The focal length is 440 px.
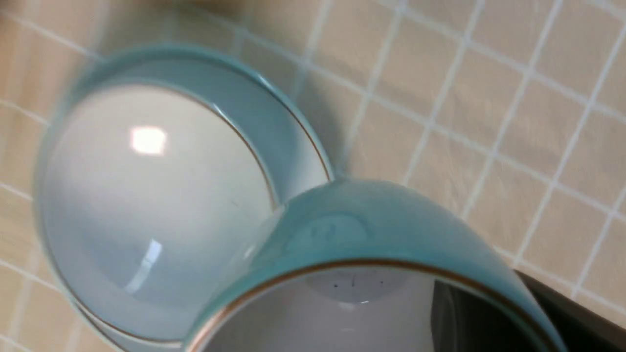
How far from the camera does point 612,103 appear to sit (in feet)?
0.785

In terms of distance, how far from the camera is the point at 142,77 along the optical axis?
23.9 centimetres

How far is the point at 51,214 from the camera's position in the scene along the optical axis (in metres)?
0.252

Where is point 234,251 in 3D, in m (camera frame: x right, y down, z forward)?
(-0.046, 0.039, 0.250)

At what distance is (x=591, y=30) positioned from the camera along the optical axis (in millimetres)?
232

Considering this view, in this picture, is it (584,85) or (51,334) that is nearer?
(584,85)

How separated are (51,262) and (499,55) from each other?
275 millimetres

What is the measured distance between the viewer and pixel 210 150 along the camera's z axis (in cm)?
24.4

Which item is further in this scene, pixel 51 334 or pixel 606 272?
pixel 51 334

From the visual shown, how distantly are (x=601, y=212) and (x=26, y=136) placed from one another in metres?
0.329

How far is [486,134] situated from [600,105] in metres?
0.062

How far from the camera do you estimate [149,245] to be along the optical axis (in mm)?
253

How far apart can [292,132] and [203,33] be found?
0.072 metres

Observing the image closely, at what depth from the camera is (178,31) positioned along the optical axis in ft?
0.787

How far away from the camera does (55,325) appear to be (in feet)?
0.909

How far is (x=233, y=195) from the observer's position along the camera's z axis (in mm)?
248

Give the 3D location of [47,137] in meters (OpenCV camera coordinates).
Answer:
(-0.150, -0.025, 0.249)

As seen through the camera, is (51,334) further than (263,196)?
Yes

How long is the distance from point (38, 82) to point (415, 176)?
8.56 inches

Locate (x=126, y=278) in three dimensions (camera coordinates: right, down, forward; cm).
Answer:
(-10.8, 5.6, 25.5)

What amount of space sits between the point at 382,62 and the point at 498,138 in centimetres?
7.7
